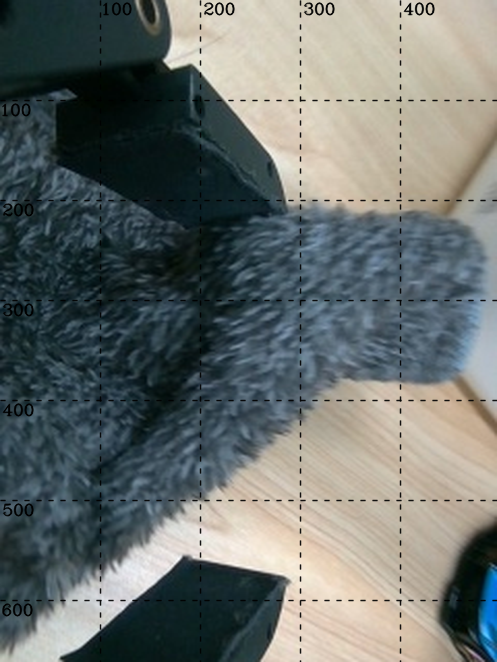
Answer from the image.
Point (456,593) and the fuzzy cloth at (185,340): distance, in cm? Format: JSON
{"value_cm": 18.3}
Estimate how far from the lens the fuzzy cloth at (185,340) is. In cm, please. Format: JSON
{"value_cm": 9.4}
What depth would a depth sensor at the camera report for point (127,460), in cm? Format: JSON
{"value_cm": 8.5}
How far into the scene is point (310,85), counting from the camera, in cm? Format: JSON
{"value_cm": 17.5}
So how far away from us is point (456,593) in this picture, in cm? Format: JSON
{"value_cm": 19.1}
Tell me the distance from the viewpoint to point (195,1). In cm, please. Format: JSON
{"value_cm": 15.5}
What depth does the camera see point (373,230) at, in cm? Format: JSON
{"value_cm": 10.2}
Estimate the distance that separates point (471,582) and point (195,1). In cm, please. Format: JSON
{"value_cm": 25.1}
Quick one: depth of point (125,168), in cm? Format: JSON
{"value_cm": 7.9}
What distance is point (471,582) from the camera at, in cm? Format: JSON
{"value_cm": 19.0}
